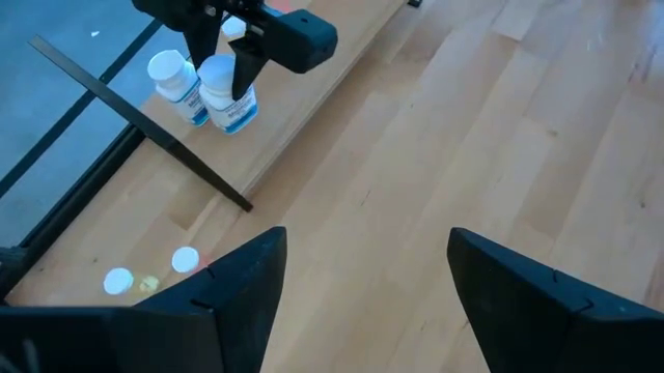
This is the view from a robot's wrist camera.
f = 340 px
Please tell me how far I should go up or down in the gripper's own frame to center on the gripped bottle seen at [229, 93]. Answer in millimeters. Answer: Up by 31 millimeters.
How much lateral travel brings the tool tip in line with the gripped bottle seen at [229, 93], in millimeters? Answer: Left by 116 millimeters.
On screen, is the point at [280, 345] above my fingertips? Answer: No.
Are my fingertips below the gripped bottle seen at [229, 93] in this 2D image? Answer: Yes.
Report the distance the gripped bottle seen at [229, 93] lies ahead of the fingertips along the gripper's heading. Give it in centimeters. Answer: Approximately 25.1 centimeters.
